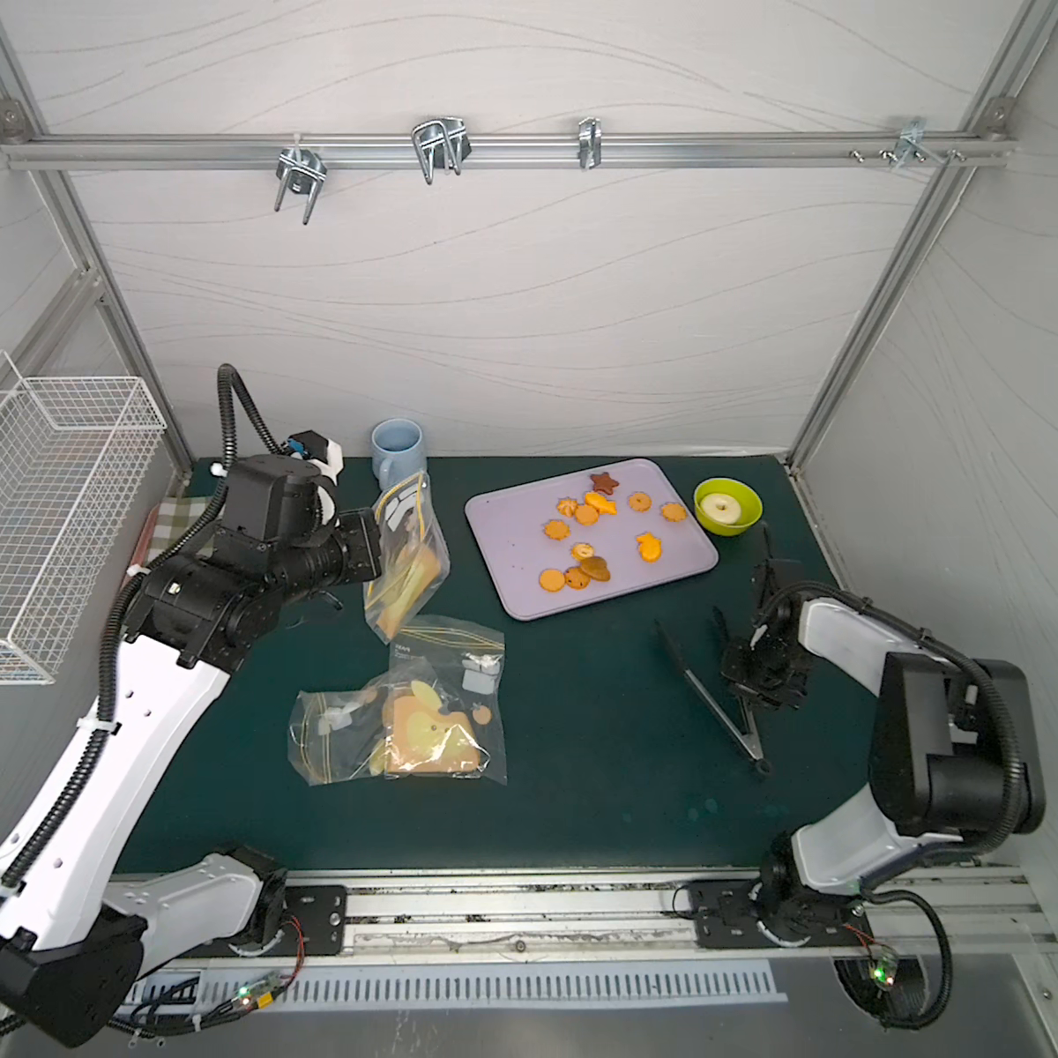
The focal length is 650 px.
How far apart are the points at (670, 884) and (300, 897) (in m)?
0.448
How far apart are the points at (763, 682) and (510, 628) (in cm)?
36.3
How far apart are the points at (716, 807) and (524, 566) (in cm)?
44.3
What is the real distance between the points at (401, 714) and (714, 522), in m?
0.629
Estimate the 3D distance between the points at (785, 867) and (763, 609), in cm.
26.8
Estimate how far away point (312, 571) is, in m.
0.550
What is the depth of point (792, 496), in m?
1.200
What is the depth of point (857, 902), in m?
0.656
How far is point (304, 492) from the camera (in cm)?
49.7
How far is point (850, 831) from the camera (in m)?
0.578
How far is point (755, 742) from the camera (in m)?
0.879
